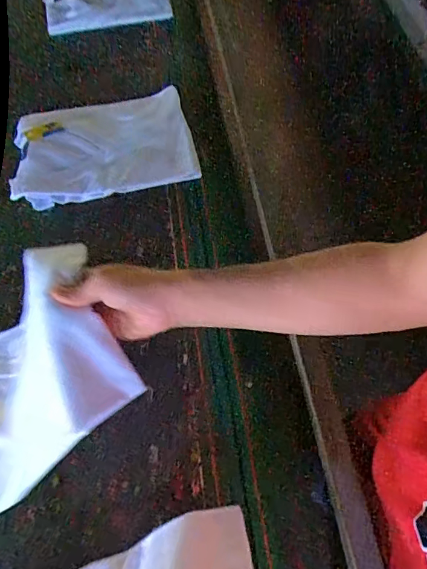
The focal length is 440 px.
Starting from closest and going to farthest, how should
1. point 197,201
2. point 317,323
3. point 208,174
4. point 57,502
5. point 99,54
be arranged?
point 317,323 < point 57,502 < point 197,201 < point 208,174 < point 99,54

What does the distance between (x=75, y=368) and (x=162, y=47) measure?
0.806 meters

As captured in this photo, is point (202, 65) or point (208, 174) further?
point (202, 65)

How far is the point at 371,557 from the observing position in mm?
521

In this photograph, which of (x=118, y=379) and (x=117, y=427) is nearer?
(x=118, y=379)

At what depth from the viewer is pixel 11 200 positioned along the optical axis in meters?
0.723

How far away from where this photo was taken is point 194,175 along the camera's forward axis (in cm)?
76.4

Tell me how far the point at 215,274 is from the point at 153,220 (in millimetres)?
345

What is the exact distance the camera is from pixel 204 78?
1.031 metres

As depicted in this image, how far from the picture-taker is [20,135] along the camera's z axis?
0.800 m

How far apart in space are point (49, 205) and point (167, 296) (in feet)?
1.246

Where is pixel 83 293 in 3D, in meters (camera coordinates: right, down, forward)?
(-0.137, 0.009, 0.468)

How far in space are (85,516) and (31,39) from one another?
98.3 centimetres

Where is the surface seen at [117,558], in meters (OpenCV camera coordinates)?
(-0.105, 0.301, 0.496)

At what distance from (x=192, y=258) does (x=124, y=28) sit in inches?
21.26

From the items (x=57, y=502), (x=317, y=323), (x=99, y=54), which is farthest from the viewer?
(x=99, y=54)

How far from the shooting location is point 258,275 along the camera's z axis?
45.3 centimetres

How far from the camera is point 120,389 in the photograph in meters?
0.477

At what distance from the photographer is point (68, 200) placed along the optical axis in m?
0.738

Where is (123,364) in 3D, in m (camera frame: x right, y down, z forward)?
(-0.098, 0.087, 0.487)

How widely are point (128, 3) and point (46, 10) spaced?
0.198 meters

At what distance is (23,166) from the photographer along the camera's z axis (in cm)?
73.9

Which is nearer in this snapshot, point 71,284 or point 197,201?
point 71,284
